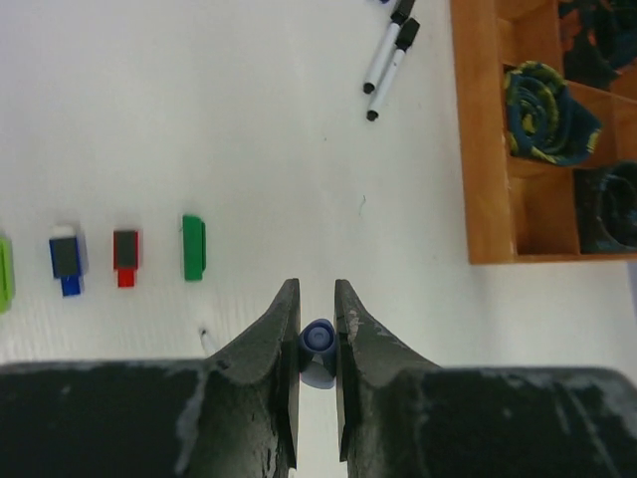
The spot at pixel (530,362) has a depth from the camera of 15.0 inches.
The z-distance from the camera to the spot at pixel (152,196) is 9.5 inches.
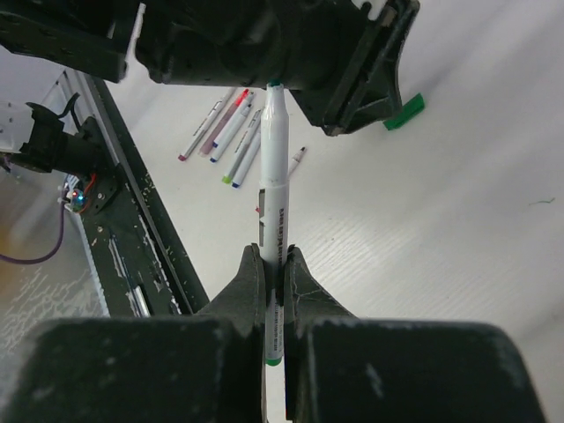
The spot at pixel (409,91) has a depth from the camera of 13.0 inches.
The z-distance from the camera to the spot at pixel (70,18) is 5.9 inches.
